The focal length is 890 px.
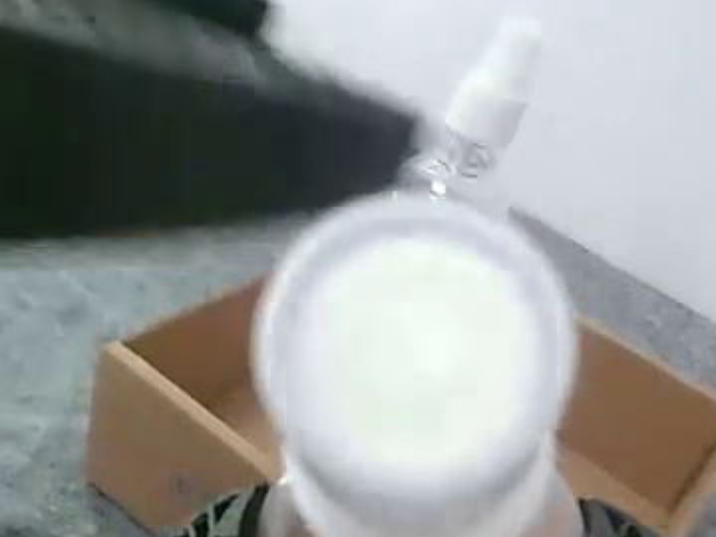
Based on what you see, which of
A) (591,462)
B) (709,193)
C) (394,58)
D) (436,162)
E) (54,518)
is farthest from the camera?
(394,58)

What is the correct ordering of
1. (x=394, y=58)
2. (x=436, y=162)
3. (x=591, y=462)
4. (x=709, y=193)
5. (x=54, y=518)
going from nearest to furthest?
(x=54, y=518) < (x=436, y=162) < (x=591, y=462) < (x=709, y=193) < (x=394, y=58)

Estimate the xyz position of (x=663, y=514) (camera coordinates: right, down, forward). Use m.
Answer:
(0.115, 0.092, 0.327)

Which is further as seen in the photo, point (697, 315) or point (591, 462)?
point (697, 315)

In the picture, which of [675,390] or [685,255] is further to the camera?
[685,255]

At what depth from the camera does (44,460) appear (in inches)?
11.03

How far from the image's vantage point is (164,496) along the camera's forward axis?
253mm

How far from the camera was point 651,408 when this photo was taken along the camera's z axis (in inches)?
12.67

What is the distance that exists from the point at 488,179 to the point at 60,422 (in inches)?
6.35

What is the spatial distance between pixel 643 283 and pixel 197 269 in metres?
0.249

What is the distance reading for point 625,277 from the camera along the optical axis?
0.494m

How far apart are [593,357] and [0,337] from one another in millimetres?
214

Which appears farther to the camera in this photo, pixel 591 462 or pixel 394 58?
pixel 394 58

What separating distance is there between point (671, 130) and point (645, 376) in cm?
19.2

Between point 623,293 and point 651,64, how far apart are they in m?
0.119

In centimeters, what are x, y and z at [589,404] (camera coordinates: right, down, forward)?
(8.9, 5.2, 33.6)

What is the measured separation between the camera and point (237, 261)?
40.4 centimetres

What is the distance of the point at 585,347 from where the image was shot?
1.083 feet

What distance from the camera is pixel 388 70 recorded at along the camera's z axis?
56.4 centimetres

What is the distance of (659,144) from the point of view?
471mm

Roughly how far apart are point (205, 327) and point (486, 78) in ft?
0.390

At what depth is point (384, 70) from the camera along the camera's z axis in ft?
1.857

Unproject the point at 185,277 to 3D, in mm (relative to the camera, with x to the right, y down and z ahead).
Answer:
(-73, 4, 383)
